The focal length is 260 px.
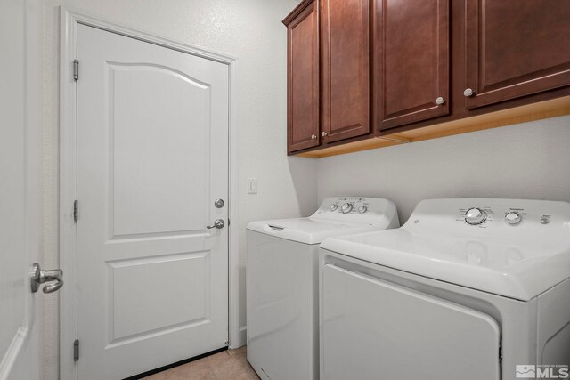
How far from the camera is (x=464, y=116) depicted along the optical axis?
1045mm

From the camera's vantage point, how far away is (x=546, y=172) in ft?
3.54

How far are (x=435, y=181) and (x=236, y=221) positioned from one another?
1.29 m

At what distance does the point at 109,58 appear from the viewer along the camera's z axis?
1.51 metres

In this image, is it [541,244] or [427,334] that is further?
[541,244]

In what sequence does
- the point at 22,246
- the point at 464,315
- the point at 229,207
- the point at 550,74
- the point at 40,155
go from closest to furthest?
the point at 22,246
the point at 464,315
the point at 550,74
the point at 40,155
the point at 229,207

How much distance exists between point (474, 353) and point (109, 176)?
5.83ft

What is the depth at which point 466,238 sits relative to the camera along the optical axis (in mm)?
1055

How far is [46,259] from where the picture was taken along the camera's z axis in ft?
4.46

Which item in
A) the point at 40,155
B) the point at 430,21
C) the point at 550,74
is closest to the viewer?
the point at 550,74

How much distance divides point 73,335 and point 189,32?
6.37 feet

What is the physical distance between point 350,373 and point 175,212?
1.31 m

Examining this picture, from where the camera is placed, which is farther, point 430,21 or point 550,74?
point 430,21

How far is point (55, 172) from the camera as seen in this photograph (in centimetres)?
138

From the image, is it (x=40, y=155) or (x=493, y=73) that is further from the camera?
(x=40, y=155)

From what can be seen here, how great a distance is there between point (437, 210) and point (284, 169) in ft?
3.80

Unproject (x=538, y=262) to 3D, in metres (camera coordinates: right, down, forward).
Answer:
(0.66, 0.19, 0.69)

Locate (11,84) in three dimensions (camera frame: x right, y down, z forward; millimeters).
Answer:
(-475, -182, 457)

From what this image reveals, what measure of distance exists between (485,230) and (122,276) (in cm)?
187

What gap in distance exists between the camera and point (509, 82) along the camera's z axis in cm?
90

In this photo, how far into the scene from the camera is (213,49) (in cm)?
185

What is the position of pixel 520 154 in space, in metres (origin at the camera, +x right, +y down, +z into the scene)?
(1.02, -0.15, 1.14)

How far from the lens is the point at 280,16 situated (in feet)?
7.04
